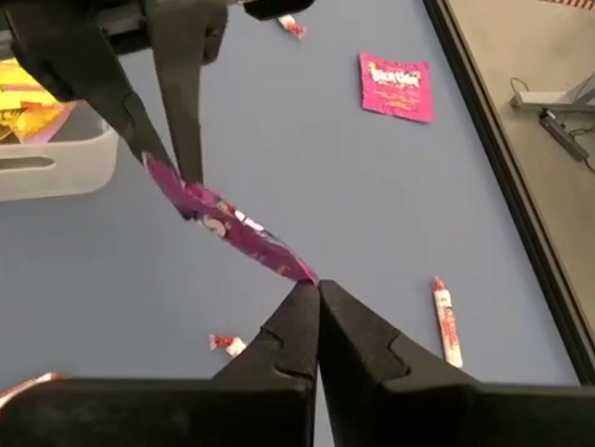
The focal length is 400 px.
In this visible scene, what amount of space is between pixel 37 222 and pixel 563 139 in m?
2.29

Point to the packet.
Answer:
(238, 230)

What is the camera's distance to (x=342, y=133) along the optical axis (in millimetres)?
397

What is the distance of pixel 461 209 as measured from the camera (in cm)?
41.6

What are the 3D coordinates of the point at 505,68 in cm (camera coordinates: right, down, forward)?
(104.5, -77.8, 205.3)

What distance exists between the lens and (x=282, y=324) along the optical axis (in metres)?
0.08

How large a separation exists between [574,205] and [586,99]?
62.5 cm

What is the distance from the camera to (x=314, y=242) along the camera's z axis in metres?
0.34

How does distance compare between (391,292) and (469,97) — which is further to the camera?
(469,97)

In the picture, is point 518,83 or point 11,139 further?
point 518,83

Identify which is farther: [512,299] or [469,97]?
[469,97]

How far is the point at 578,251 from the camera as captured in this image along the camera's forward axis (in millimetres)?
1752

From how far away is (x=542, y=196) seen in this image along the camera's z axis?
1.80 metres

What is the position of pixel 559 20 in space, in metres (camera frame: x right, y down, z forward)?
(1.545, -1.197, 2.413)

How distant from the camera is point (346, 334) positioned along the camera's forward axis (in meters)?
0.07

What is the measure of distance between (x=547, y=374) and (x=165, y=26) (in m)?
0.42

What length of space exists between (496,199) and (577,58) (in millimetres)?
2503

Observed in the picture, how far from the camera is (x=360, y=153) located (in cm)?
39.5
